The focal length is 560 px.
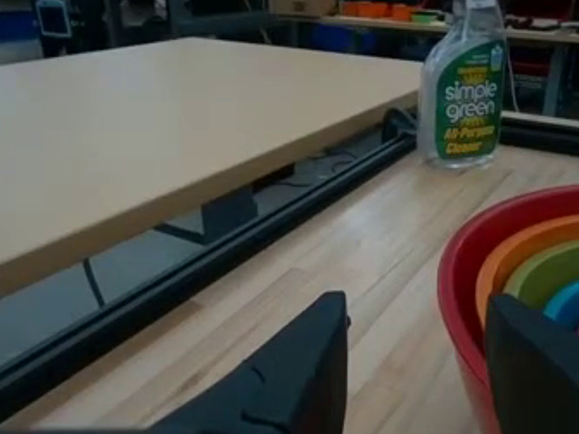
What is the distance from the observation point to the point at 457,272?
0.783 feet

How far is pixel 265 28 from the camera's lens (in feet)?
11.739

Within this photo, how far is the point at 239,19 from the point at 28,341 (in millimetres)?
3495

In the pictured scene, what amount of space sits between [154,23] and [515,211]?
384.6 centimetres

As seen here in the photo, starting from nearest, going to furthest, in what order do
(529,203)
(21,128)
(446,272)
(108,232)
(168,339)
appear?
1. (446,272)
2. (529,203)
3. (168,339)
4. (108,232)
5. (21,128)

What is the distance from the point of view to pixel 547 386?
0.238 ft

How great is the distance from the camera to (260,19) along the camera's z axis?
11.934 ft

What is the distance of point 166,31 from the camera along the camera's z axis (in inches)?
148.36

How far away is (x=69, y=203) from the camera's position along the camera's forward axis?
504mm

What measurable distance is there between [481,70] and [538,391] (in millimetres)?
592

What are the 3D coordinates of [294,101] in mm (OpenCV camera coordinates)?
(10, -166, 814)

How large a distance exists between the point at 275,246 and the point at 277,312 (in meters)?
0.101

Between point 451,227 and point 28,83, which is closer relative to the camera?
point 451,227

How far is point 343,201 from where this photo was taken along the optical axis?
57.4cm

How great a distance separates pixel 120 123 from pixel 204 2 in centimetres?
324.7

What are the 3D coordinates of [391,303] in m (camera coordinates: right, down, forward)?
(0.075, 0.063, 0.402)

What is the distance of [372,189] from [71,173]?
0.296 meters

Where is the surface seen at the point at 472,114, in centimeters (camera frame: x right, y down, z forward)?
(21.1, -11.8, 62.4)

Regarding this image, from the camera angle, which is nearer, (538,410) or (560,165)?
(538,410)

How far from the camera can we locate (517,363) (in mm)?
82

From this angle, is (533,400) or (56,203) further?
(56,203)

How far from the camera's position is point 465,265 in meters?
0.252

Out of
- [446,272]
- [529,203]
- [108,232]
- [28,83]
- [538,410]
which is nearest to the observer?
[538,410]
